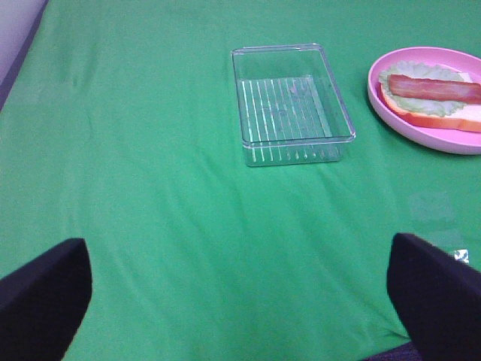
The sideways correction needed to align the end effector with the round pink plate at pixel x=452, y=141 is 26 centimetres to the right.
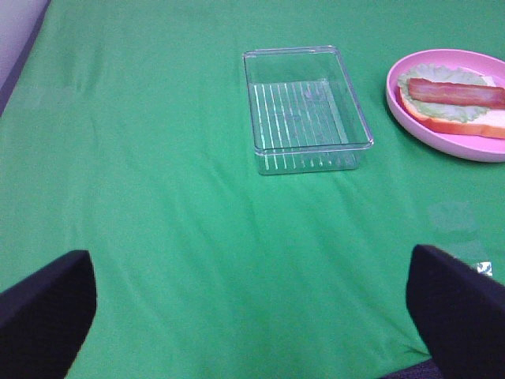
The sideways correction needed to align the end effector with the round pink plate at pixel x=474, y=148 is 26 centimetres to the right.
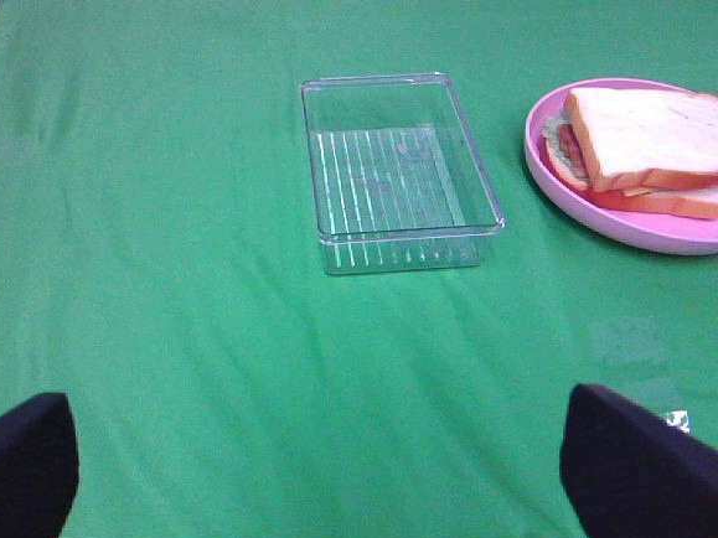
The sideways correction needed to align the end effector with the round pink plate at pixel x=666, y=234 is 26 centimetres to the right.
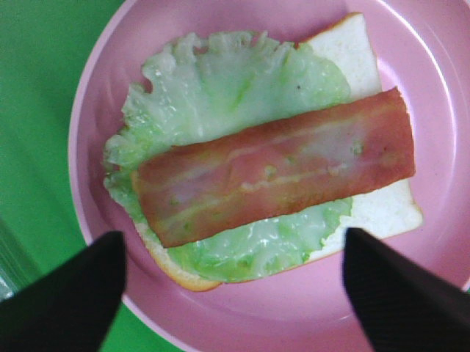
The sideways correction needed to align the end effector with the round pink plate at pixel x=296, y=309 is 3 centimetres to the right.
